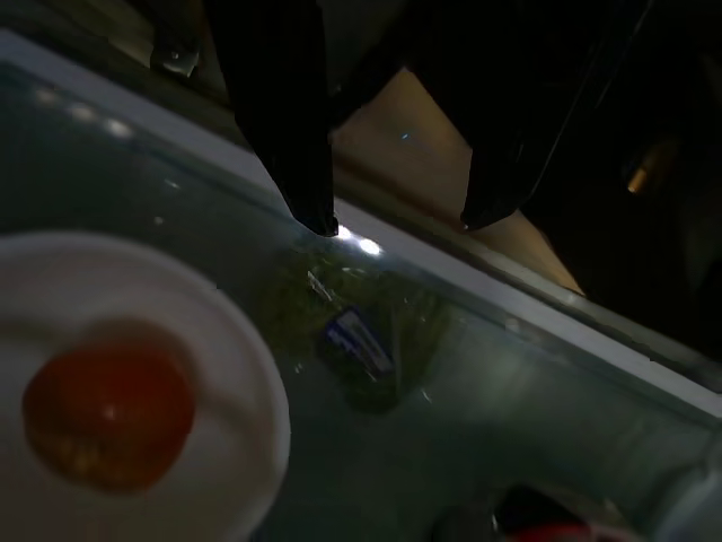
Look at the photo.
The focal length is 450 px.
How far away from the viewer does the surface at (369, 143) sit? 50.0 centimeters
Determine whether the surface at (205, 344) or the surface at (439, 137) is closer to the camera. the surface at (205, 344)
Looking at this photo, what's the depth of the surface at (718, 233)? 53.0 centimeters
